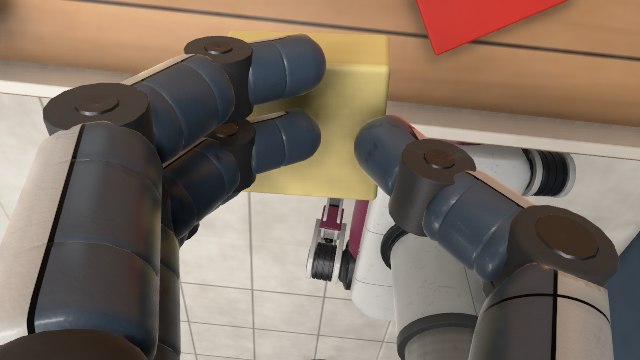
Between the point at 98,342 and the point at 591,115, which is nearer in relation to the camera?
the point at 98,342

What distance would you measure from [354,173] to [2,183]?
187.0 centimetres

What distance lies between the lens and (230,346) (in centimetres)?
225.1

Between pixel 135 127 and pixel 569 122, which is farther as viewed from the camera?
pixel 569 122

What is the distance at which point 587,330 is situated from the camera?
72 mm

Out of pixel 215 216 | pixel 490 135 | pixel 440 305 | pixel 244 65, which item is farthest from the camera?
pixel 215 216

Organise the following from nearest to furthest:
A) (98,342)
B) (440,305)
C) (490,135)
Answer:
(98,342)
(490,135)
(440,305)

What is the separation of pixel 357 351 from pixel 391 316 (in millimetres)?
1333

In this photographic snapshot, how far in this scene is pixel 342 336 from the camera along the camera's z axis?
2117 millimetres

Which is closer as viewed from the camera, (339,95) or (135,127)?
(135,127)

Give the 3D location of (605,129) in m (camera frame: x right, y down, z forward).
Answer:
(0.207, -0.037, 0.304)

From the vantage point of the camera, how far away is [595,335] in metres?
0.072

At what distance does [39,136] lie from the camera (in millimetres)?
1425

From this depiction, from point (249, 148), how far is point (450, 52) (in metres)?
0.216

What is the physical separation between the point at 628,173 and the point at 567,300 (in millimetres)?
1614

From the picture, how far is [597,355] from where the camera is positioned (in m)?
0.069

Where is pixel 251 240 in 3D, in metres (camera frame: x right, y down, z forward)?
(-0.277, 0.245, 1.696)

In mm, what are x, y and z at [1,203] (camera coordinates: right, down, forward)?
(-1252, 92, 1649)

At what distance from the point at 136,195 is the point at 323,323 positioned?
2.110 meters

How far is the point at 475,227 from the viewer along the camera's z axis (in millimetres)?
96

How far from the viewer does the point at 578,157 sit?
1.342 metres

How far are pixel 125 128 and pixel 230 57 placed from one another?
34 mm

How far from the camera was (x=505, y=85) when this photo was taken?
11.66 inches
